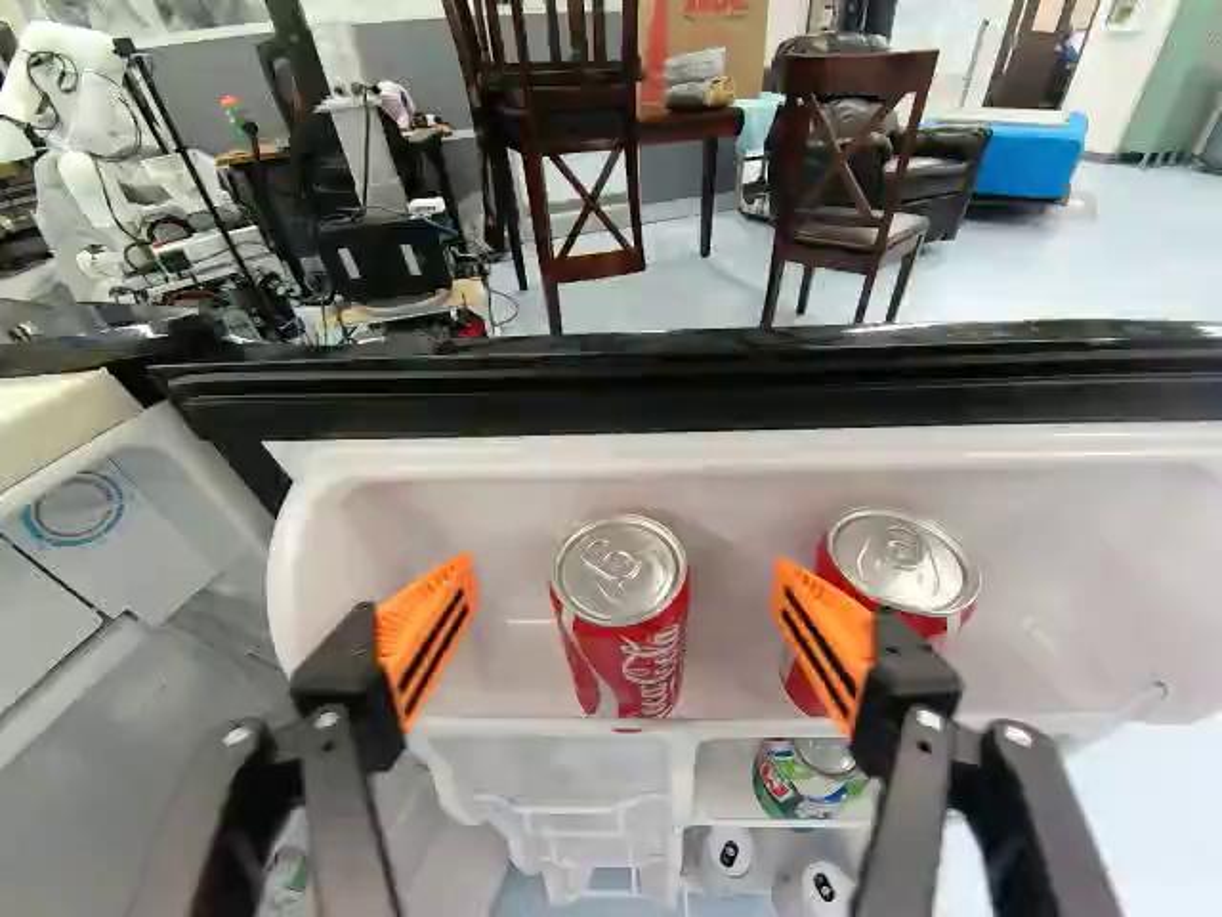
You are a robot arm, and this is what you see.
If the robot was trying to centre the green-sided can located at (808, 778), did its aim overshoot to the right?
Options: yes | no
no
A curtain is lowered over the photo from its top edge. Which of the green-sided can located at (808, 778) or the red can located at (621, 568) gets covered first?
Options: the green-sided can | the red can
the red can
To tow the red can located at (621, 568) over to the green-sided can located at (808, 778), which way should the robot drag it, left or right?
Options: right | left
right
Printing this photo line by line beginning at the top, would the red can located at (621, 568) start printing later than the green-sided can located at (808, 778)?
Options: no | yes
no
